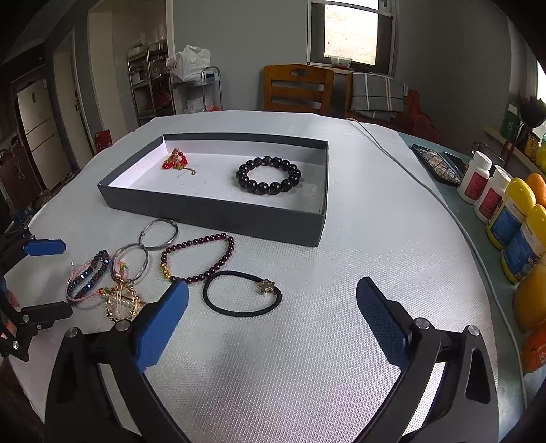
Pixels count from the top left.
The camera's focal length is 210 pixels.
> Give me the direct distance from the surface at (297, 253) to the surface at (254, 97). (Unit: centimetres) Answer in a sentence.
The Euclidean distance from the surface at (297, 253) to the surface at (254, 97) measures 130.7 centimetres.
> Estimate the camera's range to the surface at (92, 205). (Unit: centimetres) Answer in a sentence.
Measured from the camera, the surface at (92, 205) is 24.9 centimetres away.
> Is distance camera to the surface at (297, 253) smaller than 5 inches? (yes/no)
No
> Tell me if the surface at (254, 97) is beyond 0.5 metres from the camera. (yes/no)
Yes
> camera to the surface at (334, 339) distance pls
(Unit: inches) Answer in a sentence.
Along the camera's viewing axis, the surface at (334, 339) is 5.2 inches out.
